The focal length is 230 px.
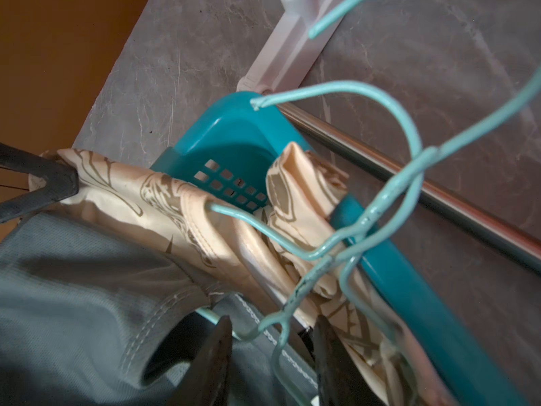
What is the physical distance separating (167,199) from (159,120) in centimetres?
26.5

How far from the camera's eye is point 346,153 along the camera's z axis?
17.2 centimetres

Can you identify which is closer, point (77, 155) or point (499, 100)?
point (77, 155)

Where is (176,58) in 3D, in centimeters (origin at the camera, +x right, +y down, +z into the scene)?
(-14.1, -20.2, 33.8)

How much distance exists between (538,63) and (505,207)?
99 millimetres

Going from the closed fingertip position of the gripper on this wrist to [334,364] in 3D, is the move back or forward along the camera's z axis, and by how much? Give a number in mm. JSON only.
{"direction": "back", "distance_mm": 27}

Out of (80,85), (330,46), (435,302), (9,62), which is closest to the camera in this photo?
(435,302)

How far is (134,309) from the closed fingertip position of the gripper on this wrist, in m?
0.065

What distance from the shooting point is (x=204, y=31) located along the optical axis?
319 millimetres

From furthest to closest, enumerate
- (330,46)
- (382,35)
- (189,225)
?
1. (330,46)
2. (382,35)
3. (189,225)

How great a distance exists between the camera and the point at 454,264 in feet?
0.515

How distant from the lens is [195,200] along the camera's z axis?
0.360ft

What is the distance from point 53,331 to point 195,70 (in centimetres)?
30.2

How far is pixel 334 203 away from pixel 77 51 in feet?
1.814

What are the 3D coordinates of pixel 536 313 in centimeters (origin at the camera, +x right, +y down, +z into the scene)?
(15.9, 6.2, 13.6)

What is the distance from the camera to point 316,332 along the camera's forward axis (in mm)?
89

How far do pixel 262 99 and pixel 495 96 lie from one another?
0.574ft

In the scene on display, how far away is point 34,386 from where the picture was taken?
0.469 ft

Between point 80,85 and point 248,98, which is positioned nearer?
point 248,98

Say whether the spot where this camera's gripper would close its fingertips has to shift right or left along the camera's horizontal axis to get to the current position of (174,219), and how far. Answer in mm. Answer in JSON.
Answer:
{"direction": "left", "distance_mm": 54}

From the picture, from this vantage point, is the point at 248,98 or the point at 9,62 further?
the point at 9,62

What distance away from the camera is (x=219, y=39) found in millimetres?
303

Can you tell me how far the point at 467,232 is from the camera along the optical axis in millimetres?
155

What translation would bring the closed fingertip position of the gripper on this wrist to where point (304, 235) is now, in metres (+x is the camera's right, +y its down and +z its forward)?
(0.013, -0.036, 0.000)

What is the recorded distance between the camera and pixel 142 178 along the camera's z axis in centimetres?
12.3

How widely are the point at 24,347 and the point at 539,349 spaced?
306mm

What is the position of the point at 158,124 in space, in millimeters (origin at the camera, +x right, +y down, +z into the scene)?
(-163, -107, 331)
